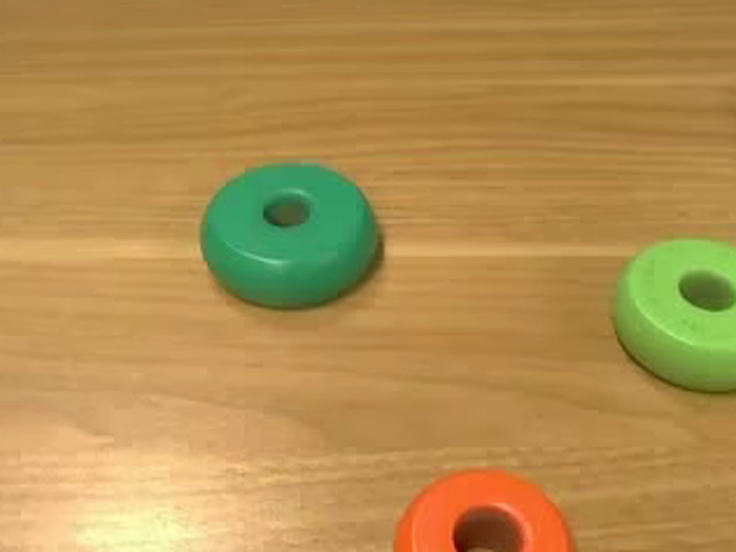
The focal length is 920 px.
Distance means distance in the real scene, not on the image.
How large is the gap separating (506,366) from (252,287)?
8.2cm

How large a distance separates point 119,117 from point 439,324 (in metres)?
0.168

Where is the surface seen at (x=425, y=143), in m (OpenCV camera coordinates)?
(0.022, -0.052, 0.358)

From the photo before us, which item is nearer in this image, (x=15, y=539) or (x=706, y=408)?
(x=15, y=539)

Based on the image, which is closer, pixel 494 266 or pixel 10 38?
pixel 494 266

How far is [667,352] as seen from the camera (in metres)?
0.263

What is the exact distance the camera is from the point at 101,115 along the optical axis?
369mm

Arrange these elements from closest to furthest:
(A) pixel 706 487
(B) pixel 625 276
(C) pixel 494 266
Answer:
(A) pixel 706 487 → (B) pixel 625 276 → (C) pixel 494 266

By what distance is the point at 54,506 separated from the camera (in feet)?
0.789

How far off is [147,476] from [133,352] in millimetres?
46

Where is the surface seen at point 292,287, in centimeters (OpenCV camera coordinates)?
(-2.4, 0.3, 28.4)

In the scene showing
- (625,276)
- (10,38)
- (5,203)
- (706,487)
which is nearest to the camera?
(706,487)

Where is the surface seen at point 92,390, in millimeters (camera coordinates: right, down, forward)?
(-81, 34, 268)

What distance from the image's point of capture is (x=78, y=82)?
0.388m

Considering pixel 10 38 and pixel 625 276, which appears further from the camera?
pixel 10 38

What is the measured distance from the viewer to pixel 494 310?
0.292 m

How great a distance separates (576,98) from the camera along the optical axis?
1.247 ft

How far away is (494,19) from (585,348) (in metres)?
0.206

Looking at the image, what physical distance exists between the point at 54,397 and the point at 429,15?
25.9cm

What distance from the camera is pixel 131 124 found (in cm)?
36.6

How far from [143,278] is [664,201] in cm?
18.8

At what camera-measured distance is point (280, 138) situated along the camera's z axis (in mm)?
360

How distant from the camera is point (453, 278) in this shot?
0.994 ft
